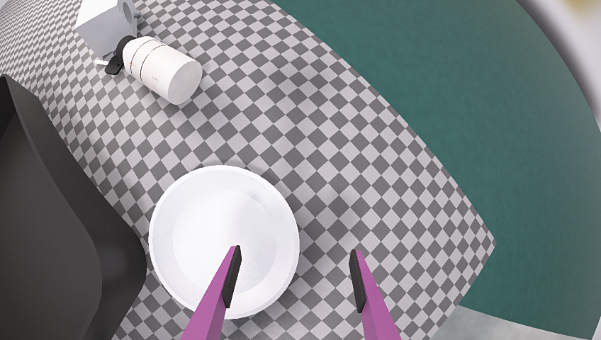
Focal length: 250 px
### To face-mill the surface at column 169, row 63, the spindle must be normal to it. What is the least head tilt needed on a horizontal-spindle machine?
89°

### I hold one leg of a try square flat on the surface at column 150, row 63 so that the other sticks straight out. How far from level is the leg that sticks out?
69°

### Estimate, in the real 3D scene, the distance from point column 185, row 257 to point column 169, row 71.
16.6 centimetres

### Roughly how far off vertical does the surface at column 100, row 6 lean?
90°

